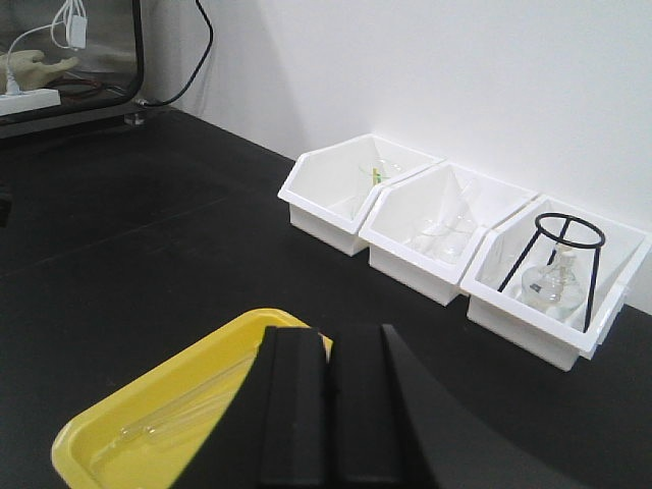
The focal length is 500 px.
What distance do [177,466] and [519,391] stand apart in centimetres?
35.9

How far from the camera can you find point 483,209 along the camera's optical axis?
2.653ft

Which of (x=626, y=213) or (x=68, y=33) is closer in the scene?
(x=626, y=213)

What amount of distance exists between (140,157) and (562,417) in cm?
84.6

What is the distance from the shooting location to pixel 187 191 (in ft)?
2.930

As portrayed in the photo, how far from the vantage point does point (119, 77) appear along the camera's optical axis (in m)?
1.088

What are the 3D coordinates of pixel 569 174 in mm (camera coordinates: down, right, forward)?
(-77, 347, 722)

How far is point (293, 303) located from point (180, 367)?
0.187 metres

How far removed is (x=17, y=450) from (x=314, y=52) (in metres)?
0.770

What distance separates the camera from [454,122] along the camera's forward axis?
80.9 centimetres

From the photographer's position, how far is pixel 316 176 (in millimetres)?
822

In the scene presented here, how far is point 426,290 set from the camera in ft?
2.239

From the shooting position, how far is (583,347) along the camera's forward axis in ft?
1.775

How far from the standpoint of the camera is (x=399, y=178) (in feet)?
2.464

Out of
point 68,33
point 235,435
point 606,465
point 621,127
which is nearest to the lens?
point 235,435

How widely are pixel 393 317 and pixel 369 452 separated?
57.4 centimetres

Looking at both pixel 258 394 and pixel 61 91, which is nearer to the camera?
pixel 258 394

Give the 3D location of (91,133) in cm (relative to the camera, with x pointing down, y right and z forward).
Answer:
(-20.3, -50.2, 108.1)

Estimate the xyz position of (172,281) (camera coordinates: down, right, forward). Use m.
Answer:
(0.070, -0.201, 0.661)

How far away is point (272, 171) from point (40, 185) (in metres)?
0.406

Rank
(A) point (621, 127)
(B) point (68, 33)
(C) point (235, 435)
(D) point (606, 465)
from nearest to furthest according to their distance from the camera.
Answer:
(C) point (235, 435), (D) point (606, 465), (A) point (621, 127), (B) point (68, 33)

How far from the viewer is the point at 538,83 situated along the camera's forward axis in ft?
2.327

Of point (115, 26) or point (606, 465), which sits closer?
point (606, 465)
